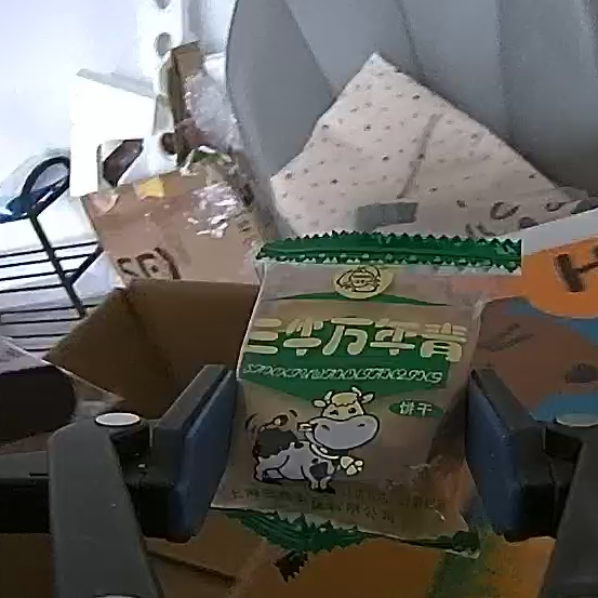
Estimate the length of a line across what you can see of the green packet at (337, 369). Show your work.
Real size ≈ 3.9 cm
Edges: (241, 352), (461, 391)
Size in the image = sqrt((461 - 241)^2 + (391 - 352)^2) = 223 px
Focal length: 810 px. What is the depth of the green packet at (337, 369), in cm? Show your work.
Distance = focal length * real size / size in the image = 810 * 3.9 / 223 = 14.2 cm
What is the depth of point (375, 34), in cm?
103.9
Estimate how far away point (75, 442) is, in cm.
8.9
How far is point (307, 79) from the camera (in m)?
1.035
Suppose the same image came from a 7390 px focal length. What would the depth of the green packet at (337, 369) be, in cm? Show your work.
Distance = focal length * real size / size in the image = 7390 * 3.9 / 223 = 129.2 cm
